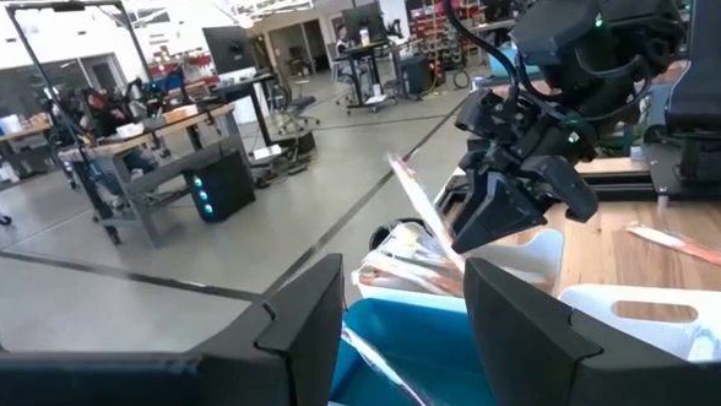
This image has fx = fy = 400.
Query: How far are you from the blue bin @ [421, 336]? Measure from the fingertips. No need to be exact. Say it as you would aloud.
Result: Twelve inches
